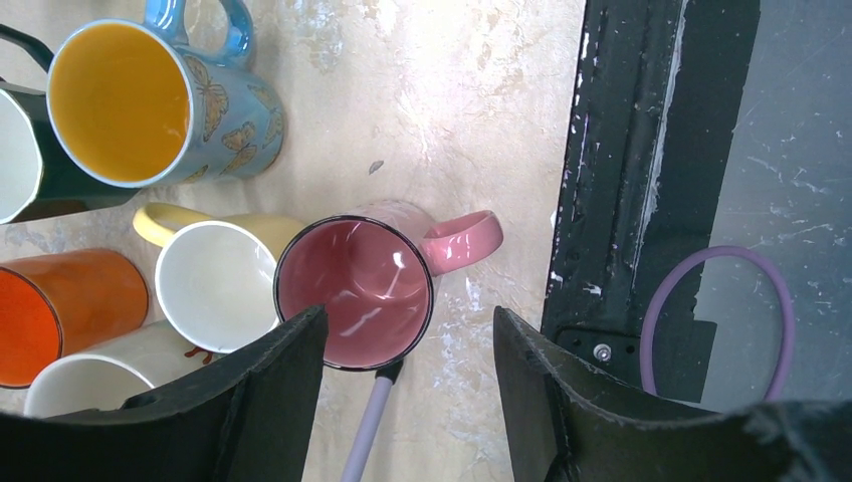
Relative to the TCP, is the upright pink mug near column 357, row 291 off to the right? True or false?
false
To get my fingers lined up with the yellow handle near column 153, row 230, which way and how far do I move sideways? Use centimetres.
15.9cm left
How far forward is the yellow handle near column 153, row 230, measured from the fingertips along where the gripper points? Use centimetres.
approx. 9.7cm
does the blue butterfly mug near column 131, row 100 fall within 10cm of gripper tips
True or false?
false
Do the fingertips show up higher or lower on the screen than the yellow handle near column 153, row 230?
lower
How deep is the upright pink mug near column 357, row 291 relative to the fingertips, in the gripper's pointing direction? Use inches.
approx. 4.5in
